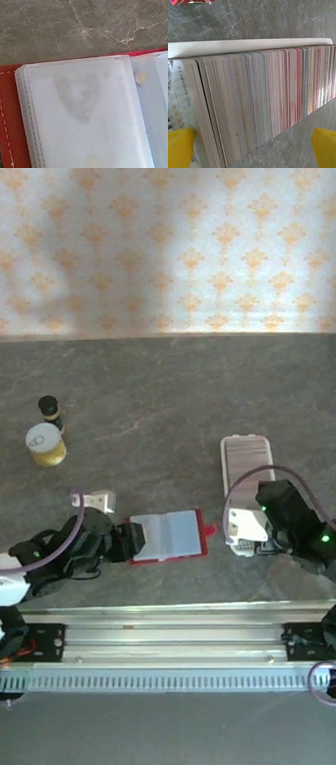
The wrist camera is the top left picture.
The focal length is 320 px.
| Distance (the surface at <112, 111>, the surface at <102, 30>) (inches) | 2 |
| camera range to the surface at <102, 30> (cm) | 17 |
